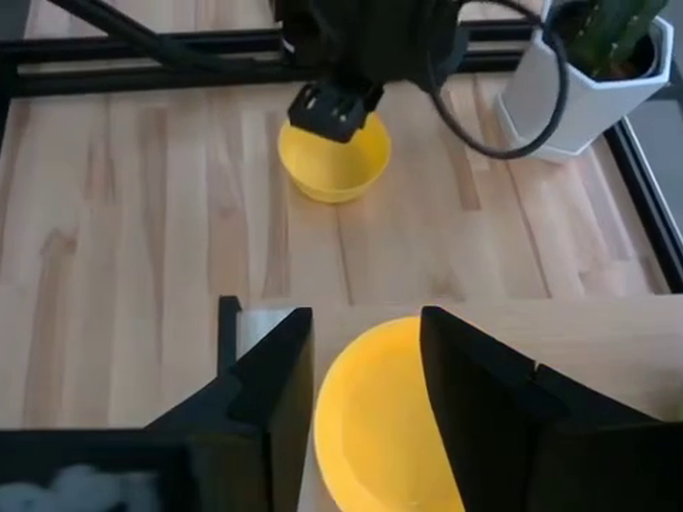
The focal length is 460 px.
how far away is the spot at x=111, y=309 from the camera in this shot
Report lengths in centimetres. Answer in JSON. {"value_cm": 45.8}
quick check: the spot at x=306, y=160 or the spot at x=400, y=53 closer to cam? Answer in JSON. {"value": "spot at x=400, y=53"}
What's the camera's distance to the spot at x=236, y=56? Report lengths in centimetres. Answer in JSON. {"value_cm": 59.6}
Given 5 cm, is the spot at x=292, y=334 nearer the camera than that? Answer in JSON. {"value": false}
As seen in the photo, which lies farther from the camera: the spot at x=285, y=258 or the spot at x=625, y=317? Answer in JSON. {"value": "spot at x=285, y=258"}
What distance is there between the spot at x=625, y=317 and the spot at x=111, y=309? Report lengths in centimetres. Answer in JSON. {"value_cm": 45.3}
